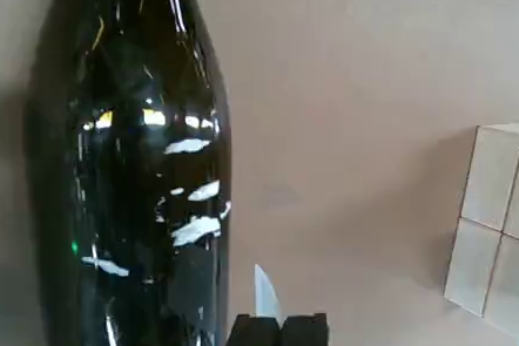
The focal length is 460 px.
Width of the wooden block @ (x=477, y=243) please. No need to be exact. 0.04 m
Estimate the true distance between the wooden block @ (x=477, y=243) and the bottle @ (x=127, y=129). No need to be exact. 0.40 m
